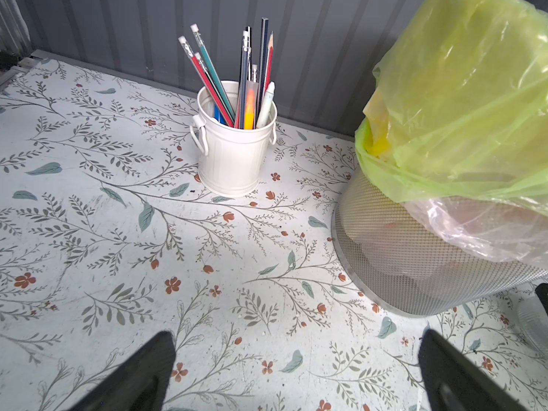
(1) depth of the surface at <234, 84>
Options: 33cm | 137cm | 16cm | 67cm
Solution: 33cm
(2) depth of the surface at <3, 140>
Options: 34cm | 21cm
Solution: 34cm
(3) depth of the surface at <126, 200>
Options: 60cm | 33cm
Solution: 33cm
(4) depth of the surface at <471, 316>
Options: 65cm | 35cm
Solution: 35cm
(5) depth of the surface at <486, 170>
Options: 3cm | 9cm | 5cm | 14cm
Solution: 14cm
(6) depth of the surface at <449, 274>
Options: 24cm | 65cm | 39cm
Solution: 24cm
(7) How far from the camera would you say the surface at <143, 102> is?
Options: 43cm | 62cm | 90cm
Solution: 43cm
